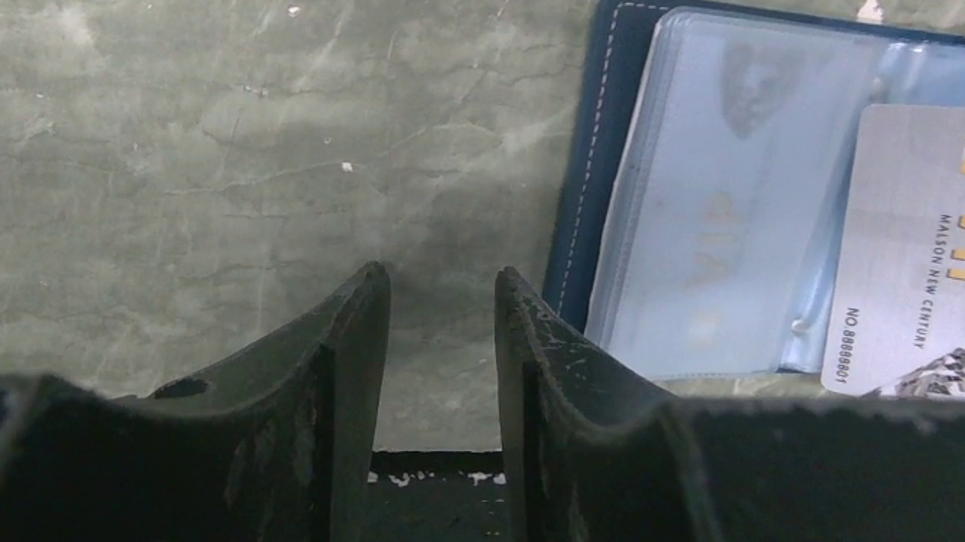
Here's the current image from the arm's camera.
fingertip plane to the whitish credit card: 13 mm
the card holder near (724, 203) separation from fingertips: 73 mm
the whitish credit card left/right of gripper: right
